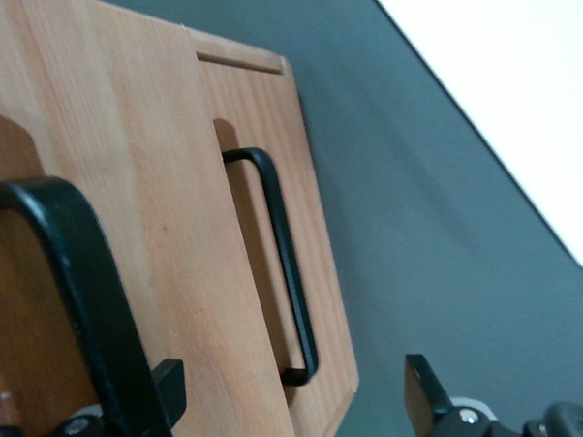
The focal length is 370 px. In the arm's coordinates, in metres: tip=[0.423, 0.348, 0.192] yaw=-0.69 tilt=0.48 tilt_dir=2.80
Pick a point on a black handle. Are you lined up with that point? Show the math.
Black handle: pixel (56, 210)
Spot straight below the gripper: (406, 230)
Error right in the picture ≈ -0.020 m
Error up in the picture ≈ 0.077 m
Picture right, in the arm's axes = (cos(yaw), sin(yaw)) = (cos(-0.69), sin(-0.69)) = (0.771, -0.637)
Picture up, in the arm's axes = (-sin(yaw), cos(yaw)) = (0.637, 0.771)
Move = error right * picture right + error up * picture up = -0.020 * (0.771, -0.637) + 0.077 * (0.637, 0.771) = (0.034, 0.072) m
Goal = tip + move = (0.423, 0.348) + (0.034, 0.072) = (0.457, 0.420) m
Length of the move = sqrt(0.034^2 + 0.072^2) = 0.080 m
Lined up (within 0.02 m)? 0.080 >= 0.02, so no
